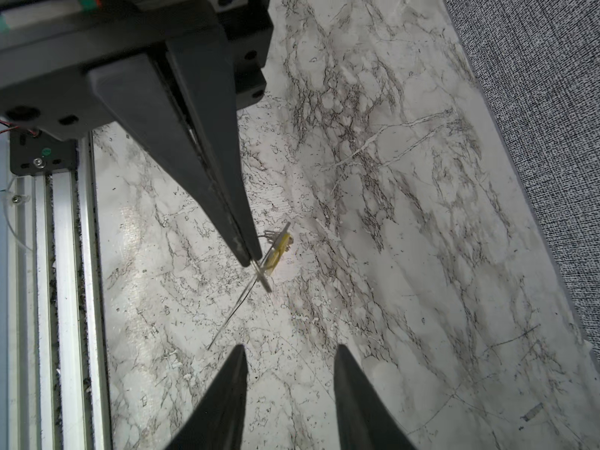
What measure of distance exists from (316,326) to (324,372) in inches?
2.16

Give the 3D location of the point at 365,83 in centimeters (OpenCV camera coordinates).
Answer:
(12.1, -24.8, 46.5)

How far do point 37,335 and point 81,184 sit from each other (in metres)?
0.18

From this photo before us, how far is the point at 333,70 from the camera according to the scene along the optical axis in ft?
1.50

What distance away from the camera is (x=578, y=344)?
1.446 ft

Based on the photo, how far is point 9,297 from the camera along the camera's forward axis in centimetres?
28.6

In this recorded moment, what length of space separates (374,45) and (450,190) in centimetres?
30.1

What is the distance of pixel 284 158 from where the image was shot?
15.68 inches

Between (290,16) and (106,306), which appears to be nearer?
(106,306)

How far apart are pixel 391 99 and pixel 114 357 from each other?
56.4 cm

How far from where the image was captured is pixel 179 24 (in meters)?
0.08

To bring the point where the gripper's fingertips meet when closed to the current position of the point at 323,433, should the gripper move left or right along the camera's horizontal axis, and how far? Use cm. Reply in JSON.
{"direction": "right", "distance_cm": 3.3}

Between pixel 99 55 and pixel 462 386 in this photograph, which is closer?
pixel 99 55

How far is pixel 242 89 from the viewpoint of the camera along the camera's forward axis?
0.13 metres

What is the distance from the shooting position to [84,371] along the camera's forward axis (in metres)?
0.29

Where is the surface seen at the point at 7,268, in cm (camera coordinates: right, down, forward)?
(-35.1, 4.9, 29.1)

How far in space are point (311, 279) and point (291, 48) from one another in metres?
0.38

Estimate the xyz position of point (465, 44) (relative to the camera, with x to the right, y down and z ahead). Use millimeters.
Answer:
(366, -375, 556)

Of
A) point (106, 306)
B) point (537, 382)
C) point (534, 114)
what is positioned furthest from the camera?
point (534, 114)

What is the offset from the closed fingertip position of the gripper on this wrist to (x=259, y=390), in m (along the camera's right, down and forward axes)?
(-0.048, 0.149, 0.228)

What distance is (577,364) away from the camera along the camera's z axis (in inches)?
17.01

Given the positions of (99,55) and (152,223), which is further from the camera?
(152,223)

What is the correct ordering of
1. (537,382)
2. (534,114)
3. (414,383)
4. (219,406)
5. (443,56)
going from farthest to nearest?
1. (443,56)
2. (534,114)
3. (537,382)
4. (414,383)
5. (219,406)

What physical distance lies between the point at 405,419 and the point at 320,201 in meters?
0.31

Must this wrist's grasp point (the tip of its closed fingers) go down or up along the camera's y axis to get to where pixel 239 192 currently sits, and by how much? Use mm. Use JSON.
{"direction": "up", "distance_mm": 59}

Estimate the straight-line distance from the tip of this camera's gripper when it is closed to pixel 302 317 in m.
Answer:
0.27

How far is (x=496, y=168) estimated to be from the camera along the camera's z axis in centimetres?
48.5
